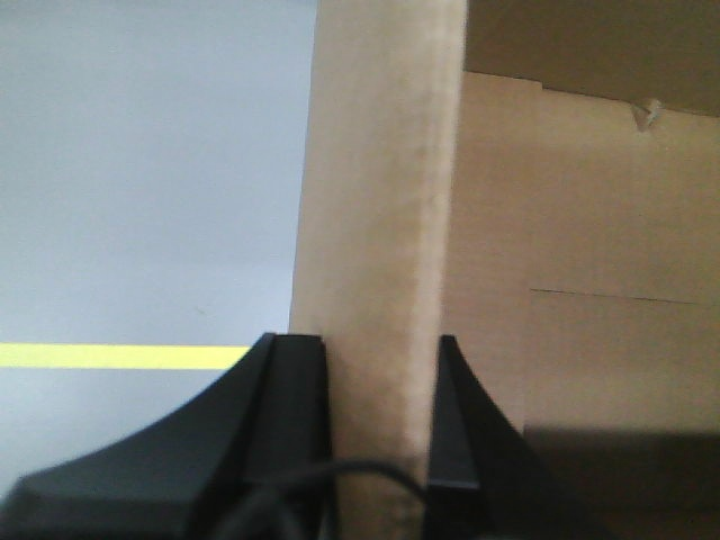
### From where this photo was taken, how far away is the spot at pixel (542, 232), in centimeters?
approximately 34.5 centimeters

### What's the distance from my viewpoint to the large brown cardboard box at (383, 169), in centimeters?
approximately 8.4 centimeters

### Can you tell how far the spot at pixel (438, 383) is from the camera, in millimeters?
approximately 90 millimeters

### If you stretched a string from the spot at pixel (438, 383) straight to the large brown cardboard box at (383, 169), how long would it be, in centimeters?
approximately 3.5 centimeters

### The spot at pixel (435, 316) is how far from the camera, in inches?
approximately 2.7 inches

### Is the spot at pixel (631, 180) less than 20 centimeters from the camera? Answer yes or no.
no

